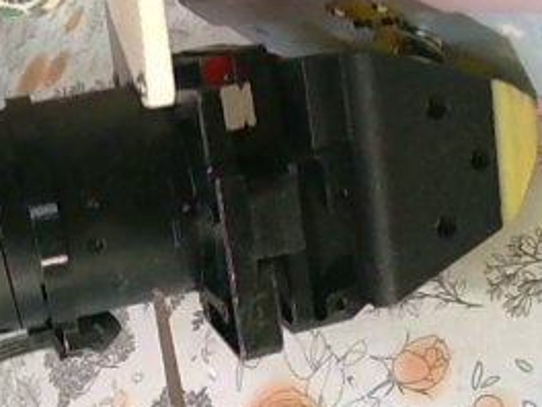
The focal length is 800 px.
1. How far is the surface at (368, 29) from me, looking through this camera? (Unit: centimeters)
I'd say 21.2 cm.
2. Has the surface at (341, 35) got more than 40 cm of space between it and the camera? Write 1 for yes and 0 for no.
0
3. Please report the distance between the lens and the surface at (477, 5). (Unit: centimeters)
It's about 17.9 cm away.
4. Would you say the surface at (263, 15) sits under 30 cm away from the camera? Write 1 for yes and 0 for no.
1
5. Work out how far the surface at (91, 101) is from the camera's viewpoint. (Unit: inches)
I'd estimate 7.6 in.
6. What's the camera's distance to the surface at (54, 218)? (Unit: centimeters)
17.8 cm or so.
